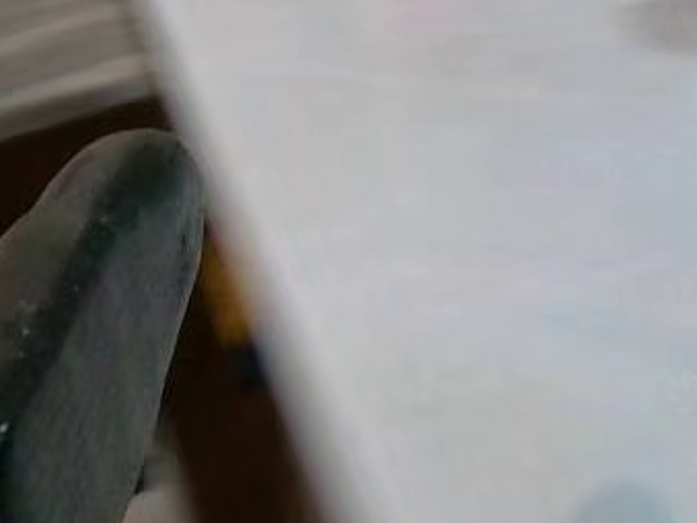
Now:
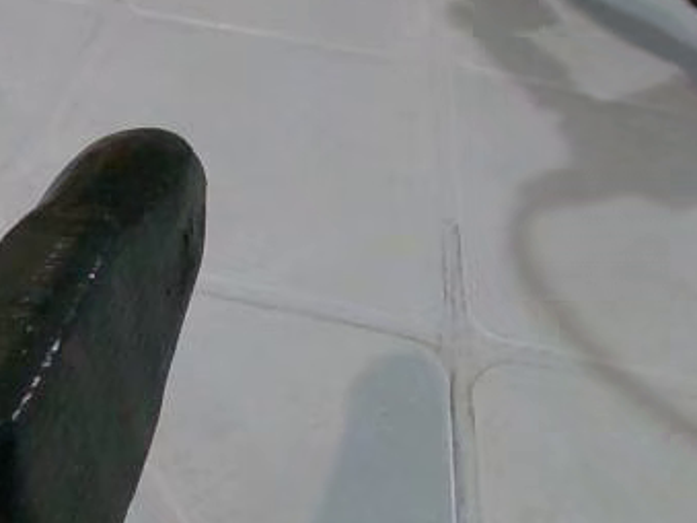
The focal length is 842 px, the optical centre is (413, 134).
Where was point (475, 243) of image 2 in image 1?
out of view
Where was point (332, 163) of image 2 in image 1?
[634, 208]
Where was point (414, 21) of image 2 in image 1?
out of view
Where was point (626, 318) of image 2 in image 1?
out of view
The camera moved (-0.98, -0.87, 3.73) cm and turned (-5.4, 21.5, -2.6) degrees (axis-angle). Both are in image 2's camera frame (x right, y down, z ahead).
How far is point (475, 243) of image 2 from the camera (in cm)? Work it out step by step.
In image 1: out of view, so can't triangulate
Depth: about 19.9 cm
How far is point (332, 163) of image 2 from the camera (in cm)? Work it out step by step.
In image 1: (634, 208)
Lens distortion: small
With the camera's turn undone = (634, 208) rotated by (5.4, -21.5, 2.6) degrees = (311, 129)
Disparity in y = 129 - 163 = -34 px
Pixels from centre = 129 - 134 = -5 px
Depth = (focal length * move down - pixels from centre * move ahead) / disparity = (842 * (-0.87) - (-5) * 3.73) / (-34) = (-732.54 - (-18.65)) / (-34) = -713.89 / (-34) = 21.0 cm
